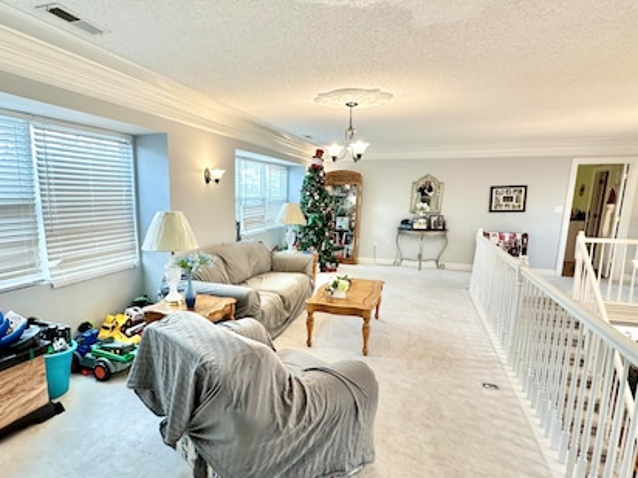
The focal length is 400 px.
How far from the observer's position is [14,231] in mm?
2804

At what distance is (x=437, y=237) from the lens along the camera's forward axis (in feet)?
27.5

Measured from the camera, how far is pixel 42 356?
90.5 inches

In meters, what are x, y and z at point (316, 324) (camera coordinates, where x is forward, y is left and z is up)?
(4.60, 0.06, -0.99)

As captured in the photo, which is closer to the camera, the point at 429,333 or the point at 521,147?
the point at 429,333

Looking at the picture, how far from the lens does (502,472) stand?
2248 millimetres

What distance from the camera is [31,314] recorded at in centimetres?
287

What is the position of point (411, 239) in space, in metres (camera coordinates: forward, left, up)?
(8.56, -1.79, -0.04)

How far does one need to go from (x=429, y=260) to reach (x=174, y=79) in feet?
21.4

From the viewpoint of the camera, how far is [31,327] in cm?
240

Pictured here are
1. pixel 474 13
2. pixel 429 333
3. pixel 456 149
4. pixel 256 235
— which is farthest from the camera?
pixel 456 149

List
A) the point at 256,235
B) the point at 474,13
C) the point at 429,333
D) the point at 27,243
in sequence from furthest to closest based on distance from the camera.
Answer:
the point at 256,235 → the point at 429,333 → the point at 27,243 → the point at 474,13

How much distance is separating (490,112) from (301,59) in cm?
286

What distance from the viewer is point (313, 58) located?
2.85 m

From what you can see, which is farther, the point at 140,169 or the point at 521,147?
the point at 521,147

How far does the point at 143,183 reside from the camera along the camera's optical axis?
403cm

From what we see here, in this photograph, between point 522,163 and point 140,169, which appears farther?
point 522,163

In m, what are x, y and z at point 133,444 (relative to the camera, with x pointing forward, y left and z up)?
(2.17, 1.10, -1.23)

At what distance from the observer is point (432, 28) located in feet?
8.02

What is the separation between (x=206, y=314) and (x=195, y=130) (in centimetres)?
227

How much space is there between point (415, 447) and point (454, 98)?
3204mm

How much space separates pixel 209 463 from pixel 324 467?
22.2 inches

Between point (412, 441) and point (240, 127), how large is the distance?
410 centimetres
